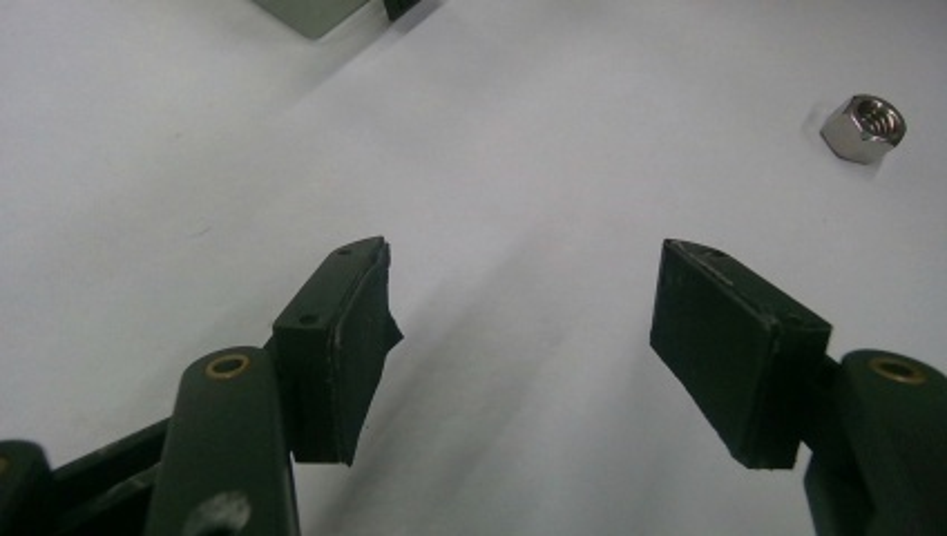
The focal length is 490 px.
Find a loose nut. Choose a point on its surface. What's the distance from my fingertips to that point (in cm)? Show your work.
Where the fingertips would meet: at (516, 276), depth: about 11.2 cm
Loose nut: at (863, 126), depth: about 16.7 cm
Ahead = object depth - fingertip depth = 16.7 - 11.2 = 5.5 cm
Right of the fingertips: about 12.6 cm
Down from the fingertips: about -5.1 cm
Straight-line distance = sqrt(ahead^2 + right^2 + down^2) = sqrt(5.5^2 + 12.6^2 + (-5.1)^2) = 14.7 cm
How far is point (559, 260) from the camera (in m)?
0.14
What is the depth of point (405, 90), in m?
0.16
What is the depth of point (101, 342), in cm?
12.0
